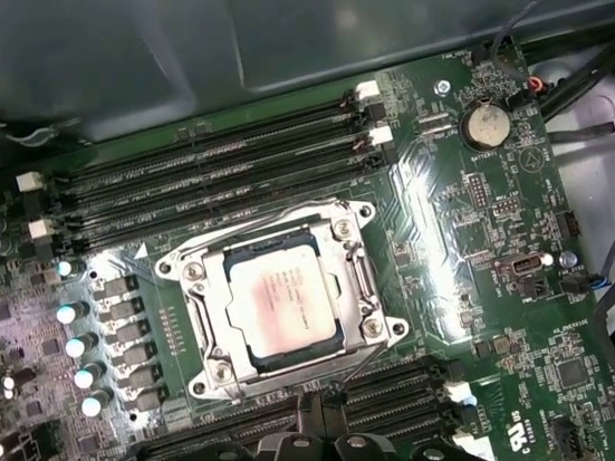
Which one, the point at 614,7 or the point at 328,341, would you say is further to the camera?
the point at 614,7

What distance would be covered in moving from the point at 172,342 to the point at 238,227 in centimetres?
6.0

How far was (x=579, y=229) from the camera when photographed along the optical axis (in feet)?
0.69

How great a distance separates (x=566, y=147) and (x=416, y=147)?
3.44 inches

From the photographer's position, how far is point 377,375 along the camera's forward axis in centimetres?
20.1

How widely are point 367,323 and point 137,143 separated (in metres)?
0.13

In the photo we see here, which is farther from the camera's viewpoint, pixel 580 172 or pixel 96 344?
pixel 580 172

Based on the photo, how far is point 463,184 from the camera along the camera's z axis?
0.696 feet

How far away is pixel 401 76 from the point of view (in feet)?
0.70

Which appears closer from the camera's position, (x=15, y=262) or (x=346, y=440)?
(x=346, y=440)

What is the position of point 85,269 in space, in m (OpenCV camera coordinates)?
(-0.101, 0.018, 0.196)

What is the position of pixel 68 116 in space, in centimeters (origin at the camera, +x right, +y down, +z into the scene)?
(-9.6, -4.6, 17.5)

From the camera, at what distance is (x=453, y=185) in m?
0.21

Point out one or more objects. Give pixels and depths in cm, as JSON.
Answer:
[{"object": "green motherboard", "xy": [474, 255], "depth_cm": 21.1}, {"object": "cpu", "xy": [279, 305], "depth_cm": 19.4}, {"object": "metal-framed socket", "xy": [198, 269], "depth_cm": 19.4}]

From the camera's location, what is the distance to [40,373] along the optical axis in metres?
0.19

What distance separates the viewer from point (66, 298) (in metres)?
0.20

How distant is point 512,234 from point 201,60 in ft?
0.52

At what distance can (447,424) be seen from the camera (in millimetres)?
194
